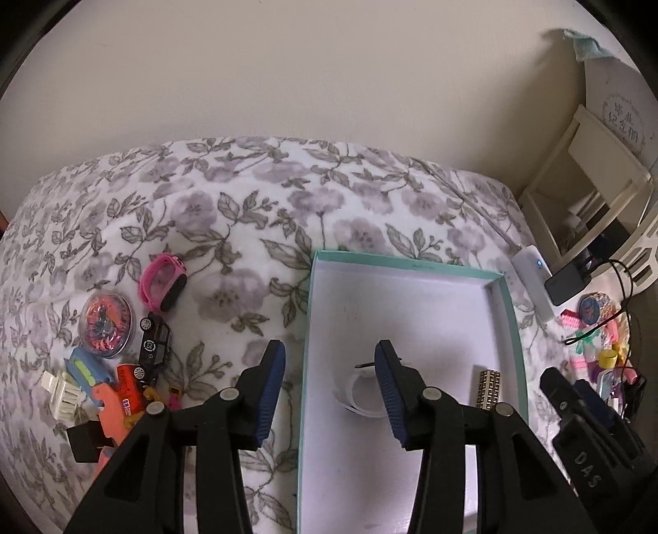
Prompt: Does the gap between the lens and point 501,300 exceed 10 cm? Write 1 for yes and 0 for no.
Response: 1

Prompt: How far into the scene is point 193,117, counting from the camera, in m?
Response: About 0.336 m

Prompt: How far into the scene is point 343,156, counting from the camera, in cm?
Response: About 36.5 cm

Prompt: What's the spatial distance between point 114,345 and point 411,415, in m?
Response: About 0.256 m

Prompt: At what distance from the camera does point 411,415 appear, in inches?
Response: About 2.8 in

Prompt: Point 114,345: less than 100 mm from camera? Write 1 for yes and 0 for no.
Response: 0

